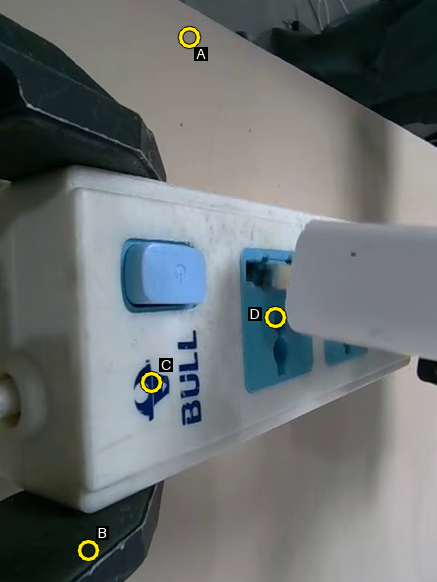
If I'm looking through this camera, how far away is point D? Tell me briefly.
Close to 4.4 inches.
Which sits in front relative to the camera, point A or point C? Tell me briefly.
Point C is nearer the lens.
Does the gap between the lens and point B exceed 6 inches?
Nope.
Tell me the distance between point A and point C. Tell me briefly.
About 4.5 inches apart.
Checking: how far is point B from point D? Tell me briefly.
It's about 2.5 inches.
